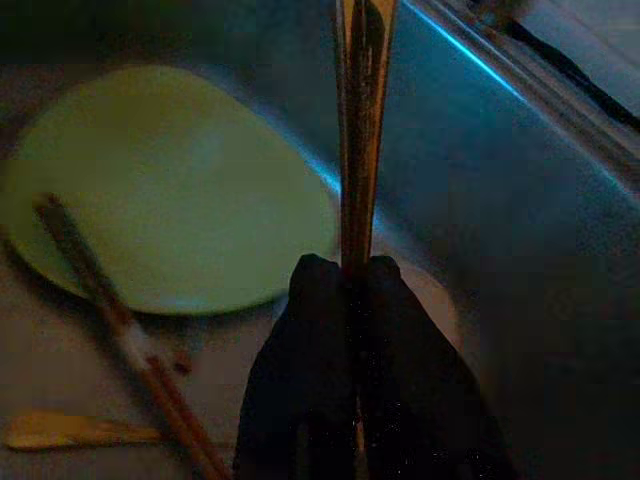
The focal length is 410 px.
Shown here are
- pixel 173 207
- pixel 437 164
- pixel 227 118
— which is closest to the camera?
pixel 173 207

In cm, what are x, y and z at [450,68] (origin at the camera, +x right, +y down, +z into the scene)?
(9.3, -11.5, 27.6)

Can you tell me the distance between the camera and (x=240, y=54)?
34.1 cm

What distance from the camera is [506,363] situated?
297mm

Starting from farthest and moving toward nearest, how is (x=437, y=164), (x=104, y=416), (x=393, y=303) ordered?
(x=437, y=164)
(x=104, y=416)
(x=393, y=303)

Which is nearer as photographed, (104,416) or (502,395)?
(104,416)

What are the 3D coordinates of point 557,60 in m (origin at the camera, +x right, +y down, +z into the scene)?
(0.193, -0.139, 0.318)

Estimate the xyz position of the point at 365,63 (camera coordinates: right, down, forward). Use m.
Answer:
(0.009, -0.033, 0.077)

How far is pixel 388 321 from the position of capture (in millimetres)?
75

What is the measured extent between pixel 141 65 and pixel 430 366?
35.0 centimetres

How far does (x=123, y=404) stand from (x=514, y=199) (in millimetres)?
281

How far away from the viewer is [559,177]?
0.875 ft

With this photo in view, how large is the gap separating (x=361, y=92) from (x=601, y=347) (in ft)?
0.86

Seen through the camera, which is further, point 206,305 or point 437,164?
point 437,164

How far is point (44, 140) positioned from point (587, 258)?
365mm

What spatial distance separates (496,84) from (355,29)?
23.3 cm

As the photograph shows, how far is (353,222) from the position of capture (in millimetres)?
91

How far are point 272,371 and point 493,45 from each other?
29.2cm

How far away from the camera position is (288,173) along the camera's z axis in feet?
1.10

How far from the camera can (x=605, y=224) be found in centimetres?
25.7

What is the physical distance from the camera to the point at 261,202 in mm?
305

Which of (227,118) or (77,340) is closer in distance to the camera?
(77,340)

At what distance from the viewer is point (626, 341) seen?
0.24m
